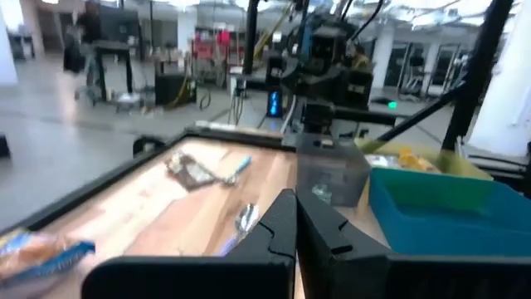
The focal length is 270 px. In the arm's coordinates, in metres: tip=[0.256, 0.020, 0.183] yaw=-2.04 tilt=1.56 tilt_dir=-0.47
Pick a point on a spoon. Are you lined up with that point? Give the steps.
Spoon: at (250, 214)
Going straight down, the gripper lands: below the image
Offset right in the image: about -0.023 m
Offset up in the image: about 0.293 m
Image right, in the arm's axes = (cos(yaw), sin(yaw)) = (cos(-2.04), sin(-2.04)) = (-0.452, -0.892)
Image up, in the arm's axes = (-sin(yaw), cos(yaw)) = (0.892, -0.452)
Move = offset right * image right + offset up * image up = -0.023 * (-0.452, -0.892) + 0.293 * (0.892, -0.452) = (0.272, -0.112) m
New position = tip + move = (0.256, 0.020) + (0.272, -0.112) = (0.528, -0.092) m
Length of the move = sqrt(0.272^2 + (-0.112)^2) = 0.294 m
Lined up (within 0.02 m)? 0.294 >= 0.02, so no
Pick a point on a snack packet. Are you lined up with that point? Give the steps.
Snack packet: at (39, 256)
Going straight down, the gripper lands: below the image
Offset right in the image: about -0.230 m
Offset up in the image: about 0.121 m
Image right, in the arm's axes = (cos(yaw), sin(yaw)) = (cos(-2.04), sin(-2.04)) = (-0.452, -0.892)
Image up, in the arm's axes = (-sin(yaw), cos(yaw)) = (0.892, -0.452)
Move = offset right * image right + offset up * image up = -0.230 * (-0.452, -0.892) + 0.121 * (0.892, -0.452) = (0.212, 0.150) m
New position = tip + move = (0.256, 0.020) + (0.212, 0.150) = (0.468, 0.170) m
Length of the move = sqrt(0.212^2 + 0.150^2) = 0.260 m
Lined up (within 0.02 m)? 0.260 >= 0.02, so no
